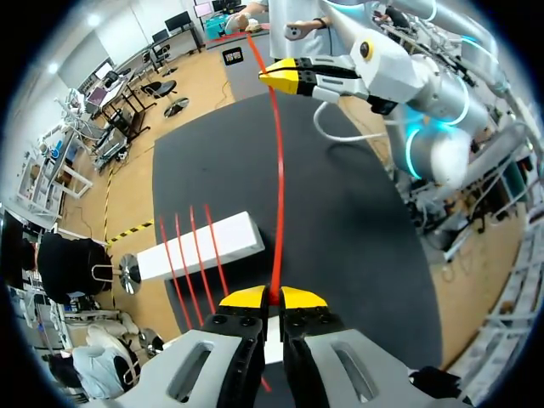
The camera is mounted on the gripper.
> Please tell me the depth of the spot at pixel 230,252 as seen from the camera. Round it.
roughly 31 centimeters
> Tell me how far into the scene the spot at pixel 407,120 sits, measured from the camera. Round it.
roughly 20 centimeters
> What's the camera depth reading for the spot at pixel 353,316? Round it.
roughly 34 centimeters
